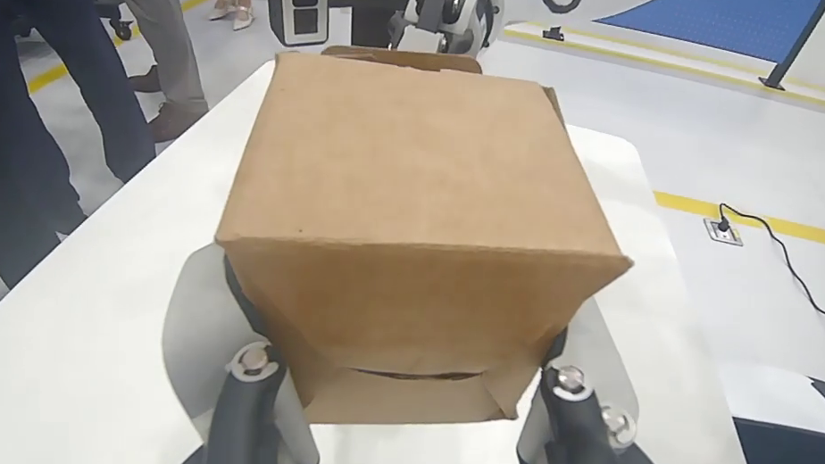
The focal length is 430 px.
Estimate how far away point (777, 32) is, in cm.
251.3
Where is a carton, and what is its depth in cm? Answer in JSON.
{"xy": [415, 194], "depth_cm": 8.5}
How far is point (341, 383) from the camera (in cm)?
11.6
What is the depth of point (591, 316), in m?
0.109
